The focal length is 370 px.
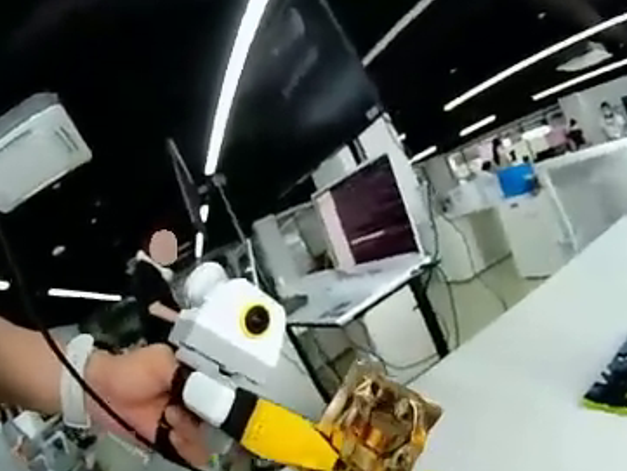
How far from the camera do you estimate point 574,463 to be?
20.4 cm

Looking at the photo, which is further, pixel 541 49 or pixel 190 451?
pixel 541 49

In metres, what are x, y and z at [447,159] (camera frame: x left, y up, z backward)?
(-2.051, 1.274, -5.494)

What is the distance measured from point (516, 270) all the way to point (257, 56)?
3057mm

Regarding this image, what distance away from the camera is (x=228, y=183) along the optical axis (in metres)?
1.57

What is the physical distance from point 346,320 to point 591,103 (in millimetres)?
6148

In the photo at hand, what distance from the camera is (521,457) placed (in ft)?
0.81

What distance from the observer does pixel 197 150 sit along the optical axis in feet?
11.66

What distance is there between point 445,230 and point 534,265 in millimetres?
1140

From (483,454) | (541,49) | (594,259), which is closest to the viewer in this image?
(483,454)

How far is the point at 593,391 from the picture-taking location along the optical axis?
27.1 centimetres

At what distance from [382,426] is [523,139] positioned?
20.430 feet

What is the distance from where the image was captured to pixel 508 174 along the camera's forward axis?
2.64 meters

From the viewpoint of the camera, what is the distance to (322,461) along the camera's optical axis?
142mm

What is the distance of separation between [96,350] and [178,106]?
2.97m

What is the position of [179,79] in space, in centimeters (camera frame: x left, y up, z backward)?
(103.9, 121.0, -249.1)

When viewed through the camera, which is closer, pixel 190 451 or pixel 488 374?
pixel 190 451

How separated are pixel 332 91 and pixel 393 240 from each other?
338 mm

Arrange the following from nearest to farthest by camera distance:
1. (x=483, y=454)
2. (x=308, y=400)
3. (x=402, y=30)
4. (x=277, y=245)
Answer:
(x=483, y=454) < (x=308, y=400) < (x=402, y=30) < (x=277, y=245)

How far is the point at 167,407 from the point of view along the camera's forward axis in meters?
0.24

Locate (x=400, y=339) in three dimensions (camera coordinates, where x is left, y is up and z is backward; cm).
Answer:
(-46.1, -55.5, -186.9)

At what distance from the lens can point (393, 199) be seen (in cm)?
74.2
